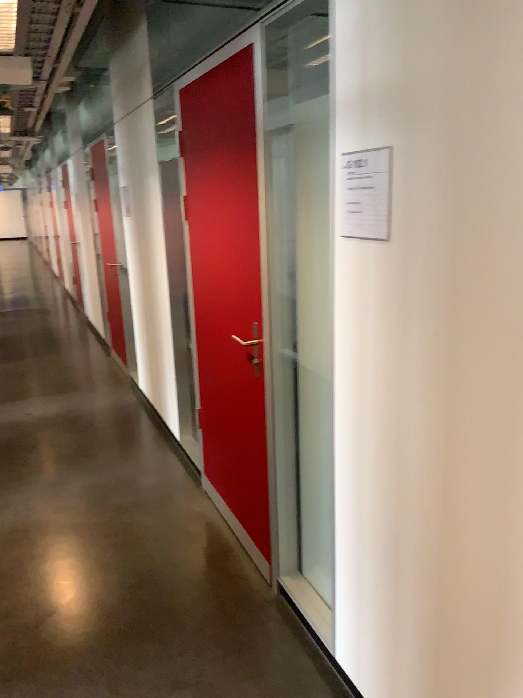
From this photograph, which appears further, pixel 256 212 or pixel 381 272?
pixel 256 212

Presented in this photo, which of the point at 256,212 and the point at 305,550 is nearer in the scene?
the point at 256,212

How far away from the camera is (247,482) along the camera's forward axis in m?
2.62

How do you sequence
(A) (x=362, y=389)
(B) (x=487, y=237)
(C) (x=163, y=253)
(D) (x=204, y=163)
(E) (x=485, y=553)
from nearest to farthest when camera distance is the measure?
(B) (x=487, y=237), (E) (x=485, y=553), (A) (x=362, y=389), (D) (x=204, y=163), (C) (x=163, y=253)

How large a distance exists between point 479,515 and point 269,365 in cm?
107

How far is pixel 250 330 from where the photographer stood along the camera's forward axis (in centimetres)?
232

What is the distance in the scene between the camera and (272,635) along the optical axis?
2.18 metres

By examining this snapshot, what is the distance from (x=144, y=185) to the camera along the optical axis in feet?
12.3

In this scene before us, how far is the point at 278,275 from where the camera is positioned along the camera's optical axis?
2.06 m

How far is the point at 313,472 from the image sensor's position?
2.19 meters

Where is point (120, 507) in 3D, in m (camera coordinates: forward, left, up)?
(3.11, 0.75, -0.89)

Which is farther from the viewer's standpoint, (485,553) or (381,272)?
(381,272)

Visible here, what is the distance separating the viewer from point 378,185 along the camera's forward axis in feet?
4.59

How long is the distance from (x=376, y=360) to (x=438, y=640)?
693 millimetres

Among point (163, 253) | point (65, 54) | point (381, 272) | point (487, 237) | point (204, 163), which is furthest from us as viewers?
point (163, 253)

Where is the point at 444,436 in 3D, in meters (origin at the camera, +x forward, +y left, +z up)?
(1.29, -0.41, -0.21)

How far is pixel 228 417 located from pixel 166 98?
6.37 feet

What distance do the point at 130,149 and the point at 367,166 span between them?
2.76 metres

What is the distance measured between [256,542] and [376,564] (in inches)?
43.0

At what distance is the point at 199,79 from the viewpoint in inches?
99.7

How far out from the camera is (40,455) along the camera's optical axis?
12.4 ft

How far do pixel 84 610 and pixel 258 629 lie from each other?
2.34 feet

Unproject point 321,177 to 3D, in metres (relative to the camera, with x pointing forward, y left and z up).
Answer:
(1.90, -0.20, 0.54)
